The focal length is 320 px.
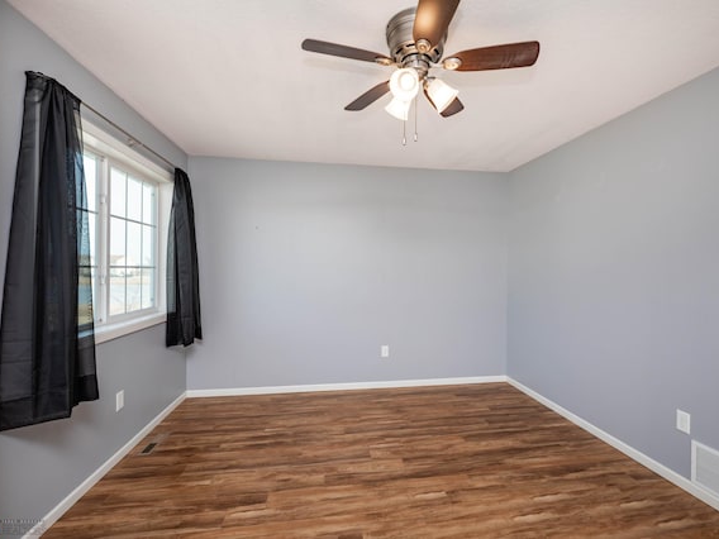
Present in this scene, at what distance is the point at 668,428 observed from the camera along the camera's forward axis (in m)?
1.92

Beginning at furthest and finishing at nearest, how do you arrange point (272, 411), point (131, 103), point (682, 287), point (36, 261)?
point (272, 411), point (131, 103), point (682, 287), point (36, 261)

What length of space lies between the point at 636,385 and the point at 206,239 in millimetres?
3849

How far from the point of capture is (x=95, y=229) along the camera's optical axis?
7.03ft

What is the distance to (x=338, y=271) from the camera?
11.4 feet

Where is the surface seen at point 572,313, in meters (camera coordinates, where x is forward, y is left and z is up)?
(2.70, -1.88, -0.38)

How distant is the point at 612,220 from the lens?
7.59ft

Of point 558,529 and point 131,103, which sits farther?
point 131,103

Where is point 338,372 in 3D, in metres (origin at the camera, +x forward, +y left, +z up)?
(3.48, 0.21, -1.11)

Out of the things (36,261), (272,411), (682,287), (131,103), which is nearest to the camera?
(36,261)

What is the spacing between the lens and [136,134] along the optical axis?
2.41 m

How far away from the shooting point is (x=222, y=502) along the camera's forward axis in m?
1.84

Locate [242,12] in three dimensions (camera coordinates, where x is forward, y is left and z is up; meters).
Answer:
(1.44, 0.51, 1.13)

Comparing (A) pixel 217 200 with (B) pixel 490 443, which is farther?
(A) pixel 217 200

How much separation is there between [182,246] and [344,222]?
1537mm

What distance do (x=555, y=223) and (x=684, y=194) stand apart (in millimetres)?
1068

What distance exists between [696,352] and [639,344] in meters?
0.34

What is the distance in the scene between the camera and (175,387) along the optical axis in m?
3.10

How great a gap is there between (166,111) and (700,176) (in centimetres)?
349

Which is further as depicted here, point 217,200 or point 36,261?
point 217,200

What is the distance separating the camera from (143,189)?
9.22ft

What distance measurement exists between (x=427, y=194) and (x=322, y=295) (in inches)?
63.8

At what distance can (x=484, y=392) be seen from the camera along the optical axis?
131 inches
